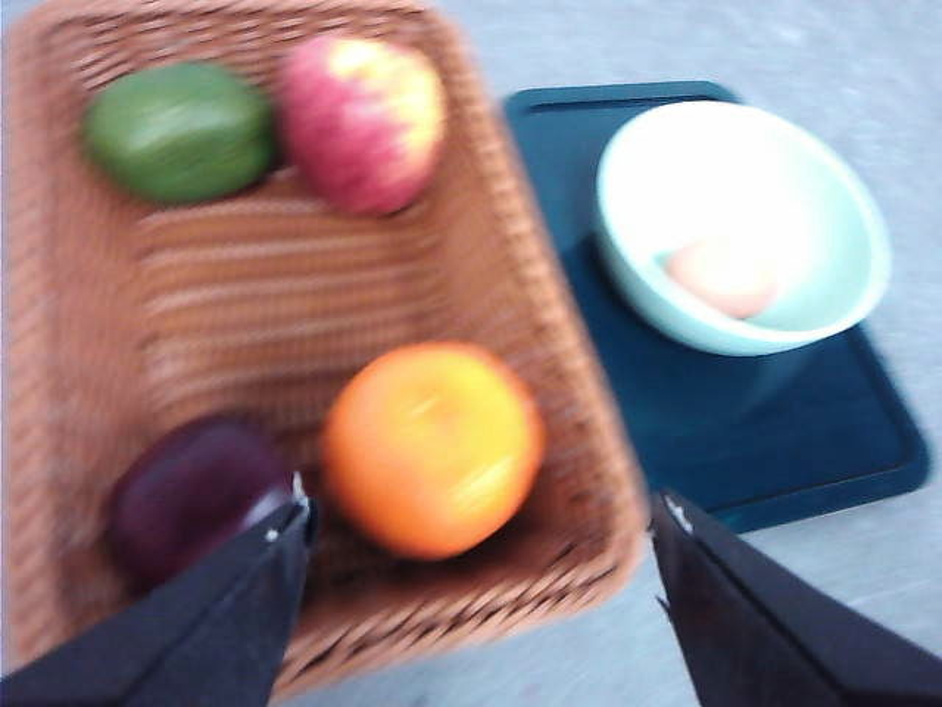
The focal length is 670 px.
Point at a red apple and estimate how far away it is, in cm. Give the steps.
Location: (361, 99)
Endpoints: (350, 211), (370, 40)
Size in the image = √((370 - 350)² + (211 - 40)²) = 172 px
True size ≈ 7.5 cm
Depth = focal length × true size / size in the image = 670 × 7.5 / 172 = 29.2 cm
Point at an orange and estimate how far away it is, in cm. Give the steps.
Location: (433, 441)
Endpoints: (359, 374), (506, 520)
Size in the image = √((506 - 359)² + (520 - 374)²) = 207 px
True size ≈ 7.4 cm
Depth = focal length × true size / size in the image = 670 × 7.4 / 207 = 24.0 cm
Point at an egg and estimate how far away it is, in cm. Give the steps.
Location: (727, 271)
Endpoints: (671, 276), (777, 276)
Size in the image = 777 - 671 = 106 px
True size ≈ 5.9 cm
Depth = focal length × true size / size in the image = 670 × 5.9 / 106 = 37.3 cm
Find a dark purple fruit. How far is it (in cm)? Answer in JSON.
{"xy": [211, 477], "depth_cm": 20.5}
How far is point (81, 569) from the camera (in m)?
0.206
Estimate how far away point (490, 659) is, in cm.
26.1
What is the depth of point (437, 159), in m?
0.319
